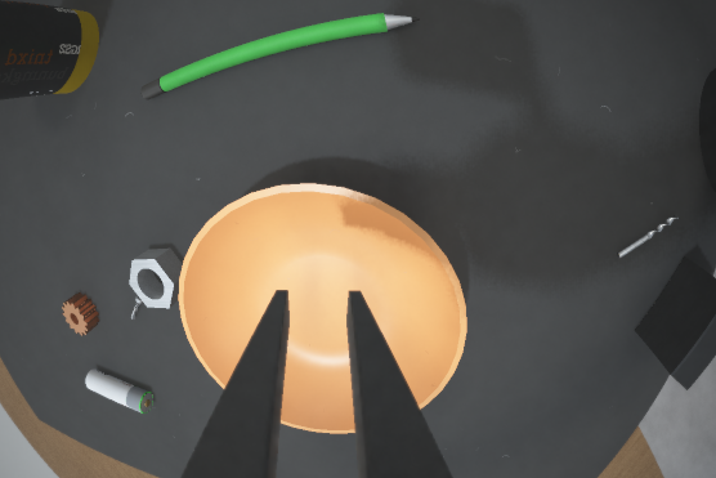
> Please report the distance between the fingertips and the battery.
24.5 centimetres
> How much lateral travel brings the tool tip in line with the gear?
Left by 18.6 centimetres
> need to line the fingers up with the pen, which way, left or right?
Left
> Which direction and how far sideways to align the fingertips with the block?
Right by 21.3 centimetres
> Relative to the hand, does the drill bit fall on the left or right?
Right
